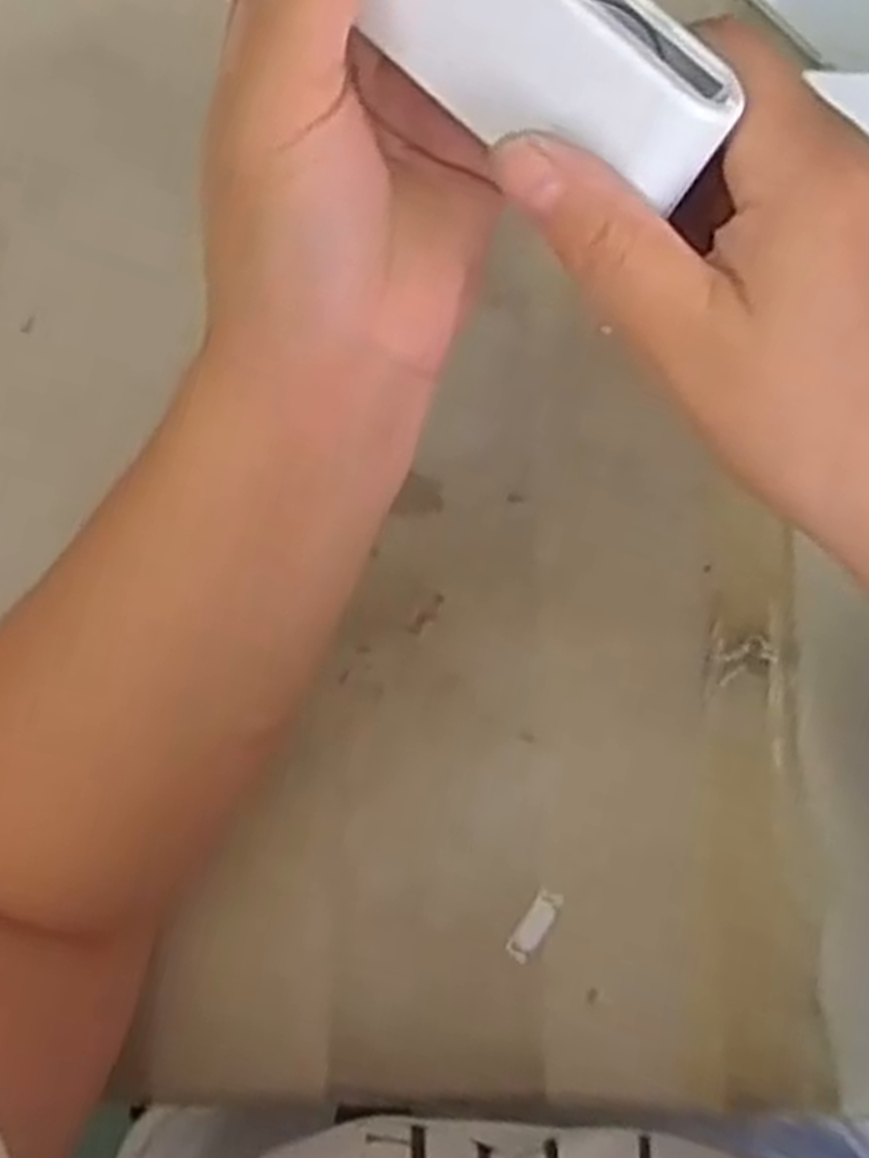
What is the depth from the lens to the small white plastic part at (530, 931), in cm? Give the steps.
Opposite edges: (558, 894), (514, 961)
Actual size across the view ~ 2.5 cm
Size in the image = sqrt((558 - 514)**2 + (961 - 894)**2) = 80 px
Focal length ~ 1220 px
Distance from the camera = focal length * actual size / size in the image = 1220 * 2.5 / 80 = 38.1 cm
